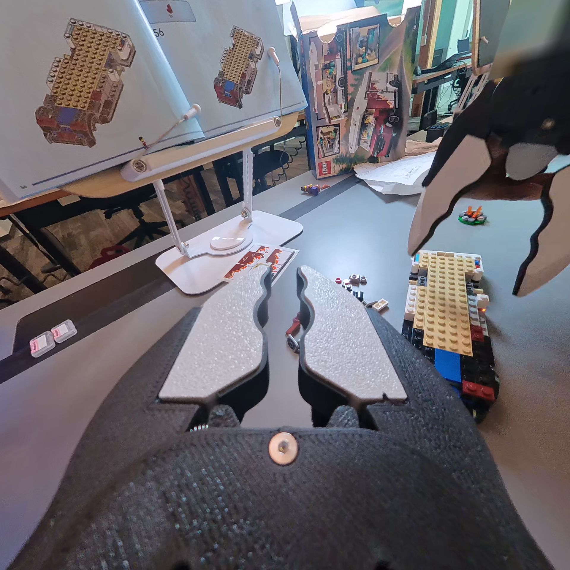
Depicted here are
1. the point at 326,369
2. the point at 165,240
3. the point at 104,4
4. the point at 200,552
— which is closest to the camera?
the point at 200,552

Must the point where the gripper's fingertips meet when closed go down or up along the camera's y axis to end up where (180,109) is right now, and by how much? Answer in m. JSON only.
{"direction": "up", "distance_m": 0.172}

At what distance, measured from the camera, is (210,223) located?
0.506 meters

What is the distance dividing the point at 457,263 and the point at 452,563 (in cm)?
27.4

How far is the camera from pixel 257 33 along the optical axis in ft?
1.002

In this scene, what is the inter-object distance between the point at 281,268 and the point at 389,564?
0.308 metres

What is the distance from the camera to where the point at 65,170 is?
209 mm

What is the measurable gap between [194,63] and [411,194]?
37.7 cm

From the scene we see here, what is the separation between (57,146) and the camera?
0.666 feet

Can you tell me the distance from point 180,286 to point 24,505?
23.2 cm

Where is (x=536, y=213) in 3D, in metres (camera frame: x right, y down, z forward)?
(0.348, -0.099, 0.331)

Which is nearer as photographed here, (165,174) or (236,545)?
(236,545)

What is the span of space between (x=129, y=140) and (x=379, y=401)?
0.291 m

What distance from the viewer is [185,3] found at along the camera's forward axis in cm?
25.1

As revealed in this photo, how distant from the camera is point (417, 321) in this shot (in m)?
0.208

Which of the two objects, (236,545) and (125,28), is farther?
(125,28)

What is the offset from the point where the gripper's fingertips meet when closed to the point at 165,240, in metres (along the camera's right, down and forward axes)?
(-0.240, -0.082, 0.338)

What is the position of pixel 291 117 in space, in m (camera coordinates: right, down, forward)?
(0.010, -0.251, 0.358)

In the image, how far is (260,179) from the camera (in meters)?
2.317

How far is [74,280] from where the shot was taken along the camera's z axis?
415 millimetres

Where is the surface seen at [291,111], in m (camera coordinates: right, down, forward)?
(0.009, -0.250, 0.346)

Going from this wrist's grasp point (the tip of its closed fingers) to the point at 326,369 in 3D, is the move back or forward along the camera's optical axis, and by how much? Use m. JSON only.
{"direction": "back", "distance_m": 0.073}

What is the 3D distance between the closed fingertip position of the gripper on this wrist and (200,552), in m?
0.119

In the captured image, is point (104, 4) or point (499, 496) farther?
point (104, 4)

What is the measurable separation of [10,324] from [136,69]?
38.3 centimetres

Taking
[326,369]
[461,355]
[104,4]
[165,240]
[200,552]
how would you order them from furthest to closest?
[165,240] > [104,4] > [461,355] > [326,369] > [200,552]

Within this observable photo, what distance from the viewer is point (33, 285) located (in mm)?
1463
